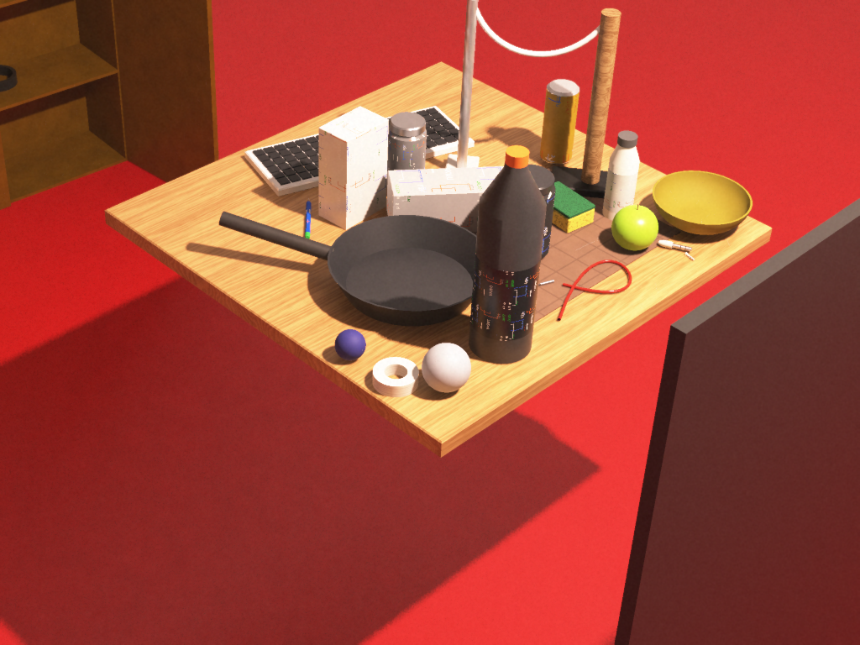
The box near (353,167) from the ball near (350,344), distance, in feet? roughly 1.1ft
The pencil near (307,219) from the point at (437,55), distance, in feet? roughly 7.3ft
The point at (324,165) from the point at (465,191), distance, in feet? roughly 0.7ft
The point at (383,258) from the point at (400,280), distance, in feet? roughly 0.2ft
